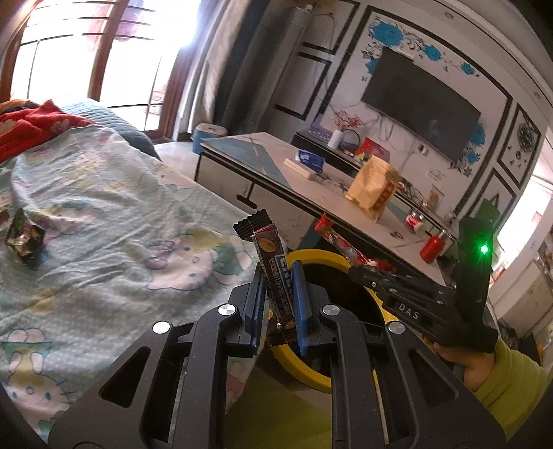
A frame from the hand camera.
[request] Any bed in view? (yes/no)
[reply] yes
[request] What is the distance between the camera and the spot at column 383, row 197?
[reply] 83.0 cm
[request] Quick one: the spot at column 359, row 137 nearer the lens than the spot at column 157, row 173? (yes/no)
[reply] no
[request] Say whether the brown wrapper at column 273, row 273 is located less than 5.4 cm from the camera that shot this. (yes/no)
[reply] no
